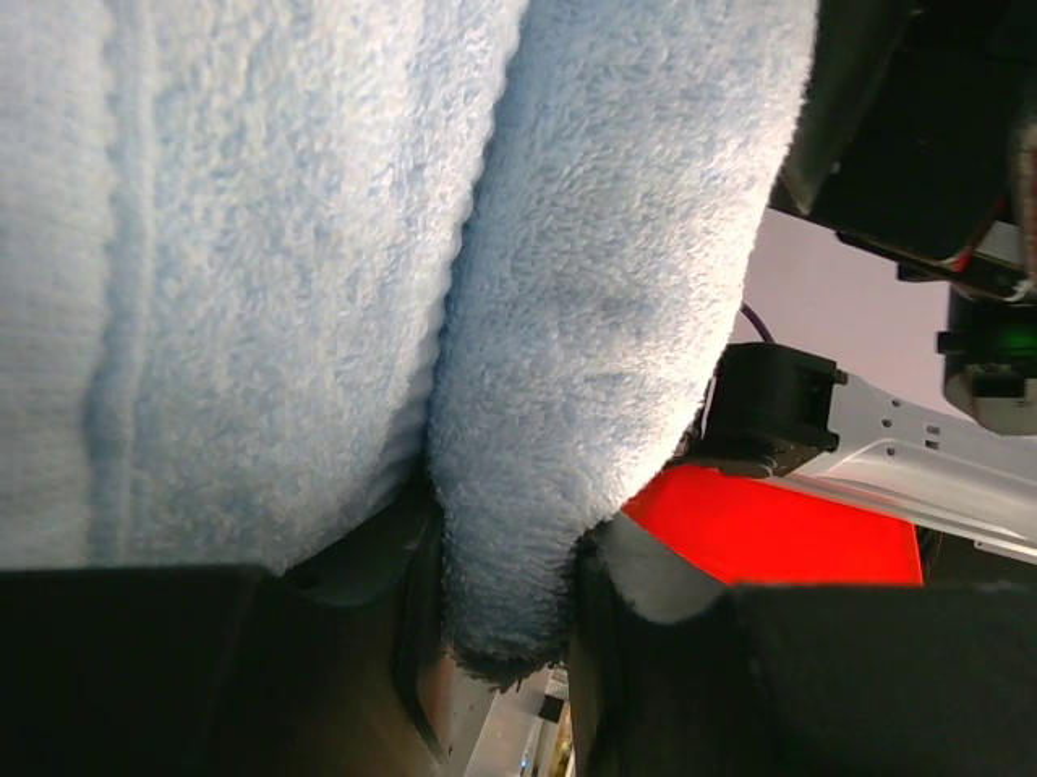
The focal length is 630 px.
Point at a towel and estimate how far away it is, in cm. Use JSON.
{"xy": [645, 112], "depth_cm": 9.0}
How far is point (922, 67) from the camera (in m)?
0.16
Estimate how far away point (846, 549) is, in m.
0.64
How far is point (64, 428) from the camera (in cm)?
5.7
